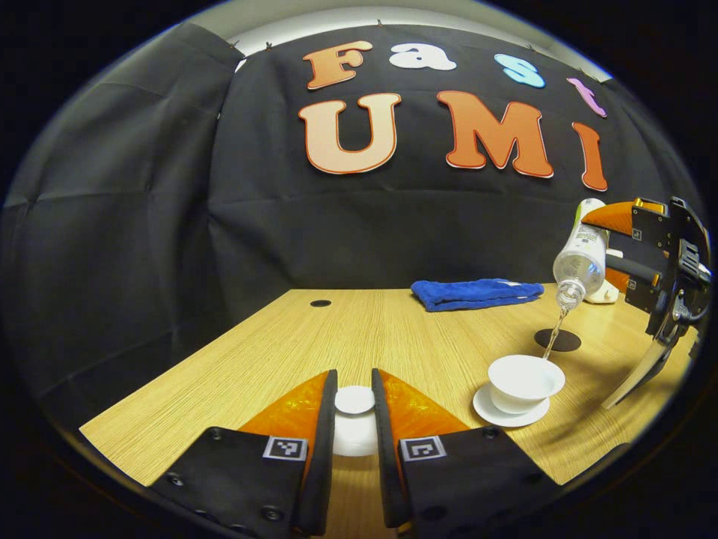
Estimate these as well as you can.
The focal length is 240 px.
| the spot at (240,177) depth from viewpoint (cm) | 59.3 |
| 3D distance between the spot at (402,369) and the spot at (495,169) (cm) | 63.0 |
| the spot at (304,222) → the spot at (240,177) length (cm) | 25.7 |
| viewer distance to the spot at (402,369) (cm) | 30.3 |
